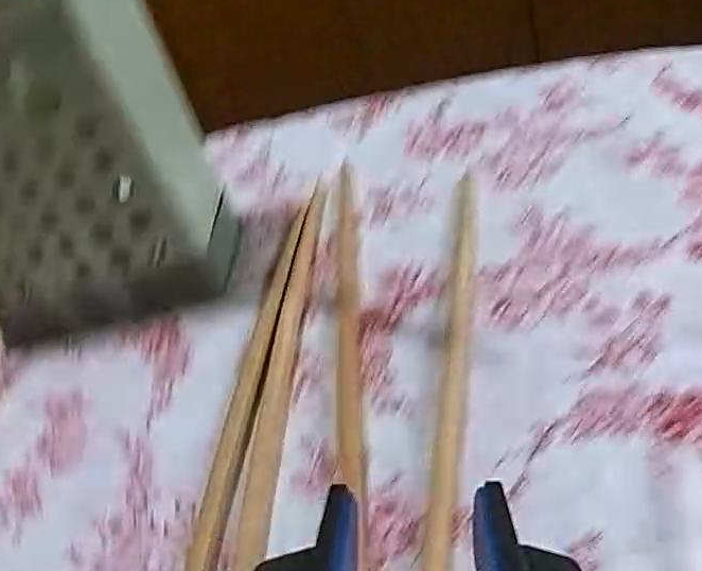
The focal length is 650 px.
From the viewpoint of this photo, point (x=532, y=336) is 8 in away.
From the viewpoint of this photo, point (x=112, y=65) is 8 in away.
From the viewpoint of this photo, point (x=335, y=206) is 11 in away.
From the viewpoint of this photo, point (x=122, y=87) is 8 in away.
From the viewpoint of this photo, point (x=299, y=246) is 11 in away.
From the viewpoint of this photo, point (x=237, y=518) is 7 in away.
